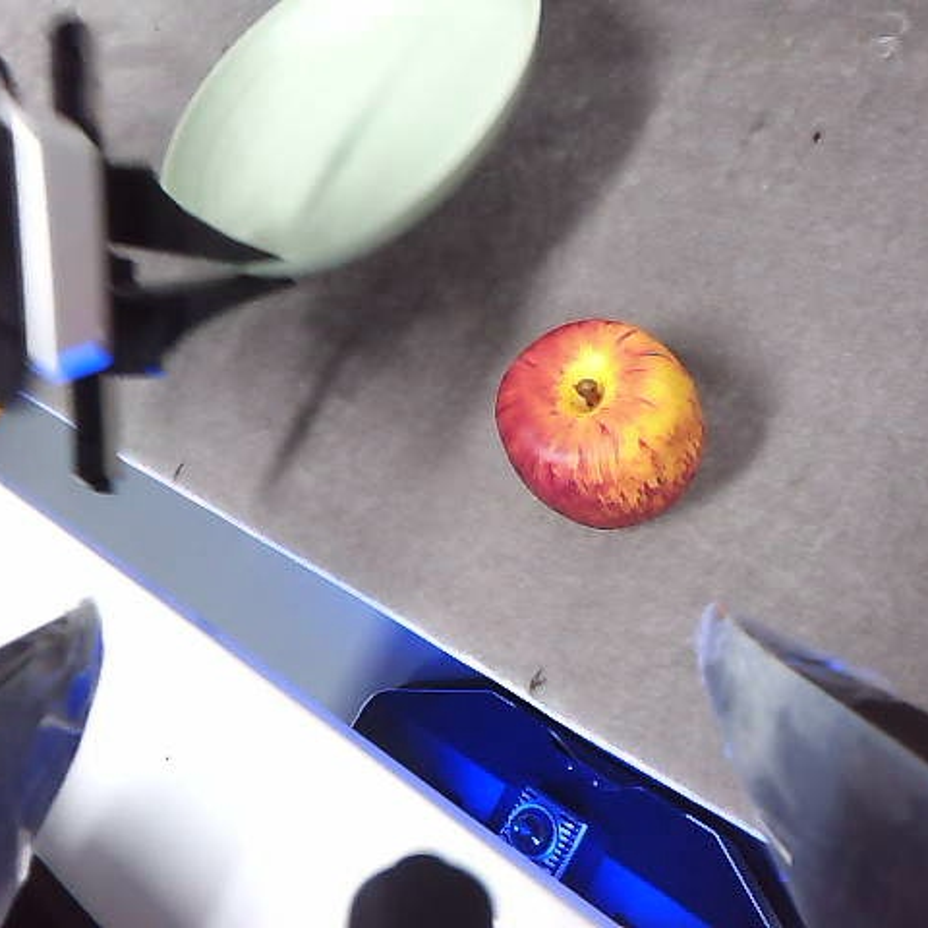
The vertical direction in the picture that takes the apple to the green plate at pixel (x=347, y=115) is up.
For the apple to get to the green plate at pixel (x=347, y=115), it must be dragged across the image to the left.
